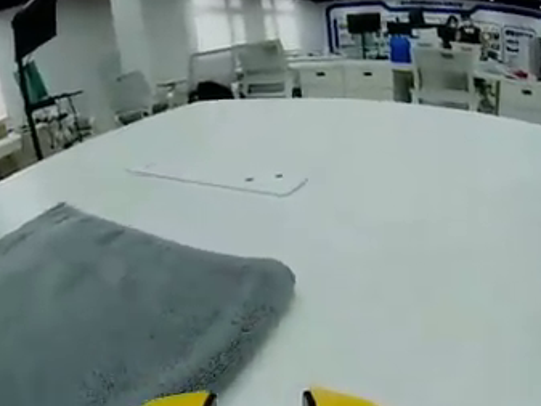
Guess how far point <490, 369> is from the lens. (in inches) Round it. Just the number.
5
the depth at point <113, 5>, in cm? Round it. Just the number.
389
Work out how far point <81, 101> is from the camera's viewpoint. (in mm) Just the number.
4296
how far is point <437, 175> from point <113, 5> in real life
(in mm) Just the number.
5111
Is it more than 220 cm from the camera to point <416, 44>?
yes
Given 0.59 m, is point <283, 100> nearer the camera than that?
no
